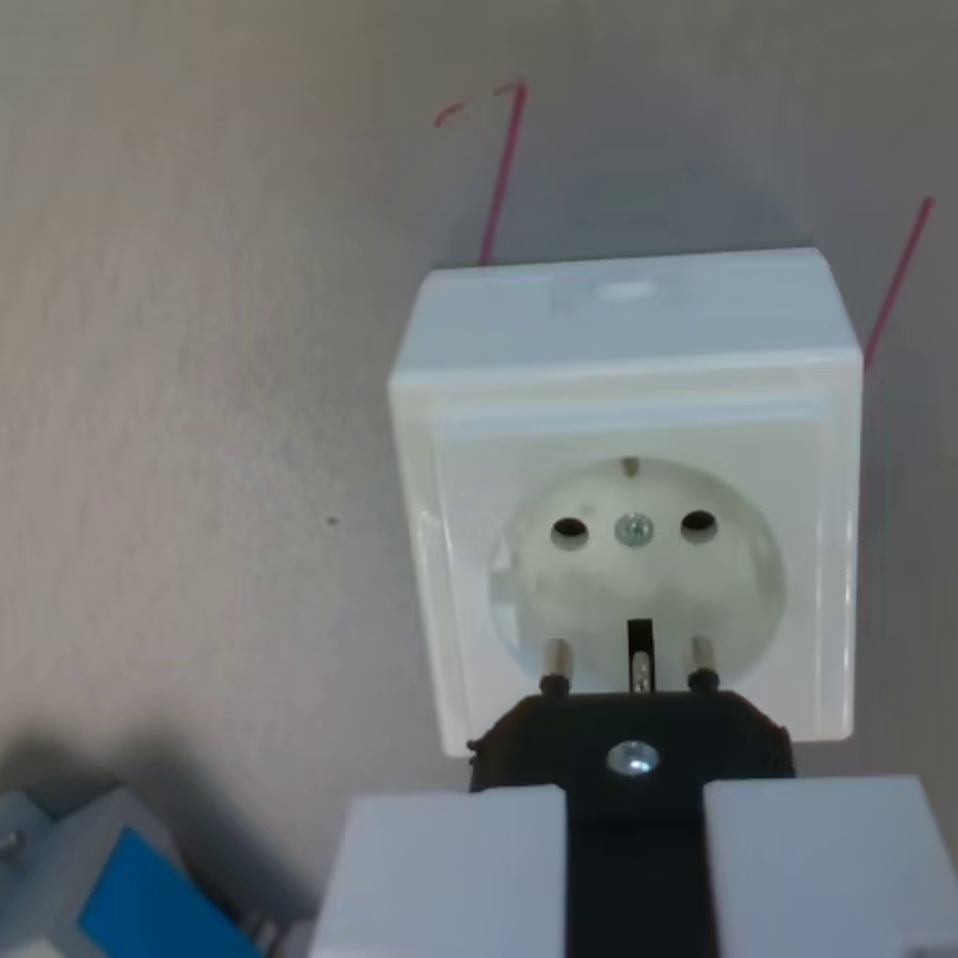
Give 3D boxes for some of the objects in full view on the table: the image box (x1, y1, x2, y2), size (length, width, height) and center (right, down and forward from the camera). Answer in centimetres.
- white power socket: [389, 249, 862, 756], [5.8, 5.7, 5.1], [2.3, 0.0, 17.8] cm

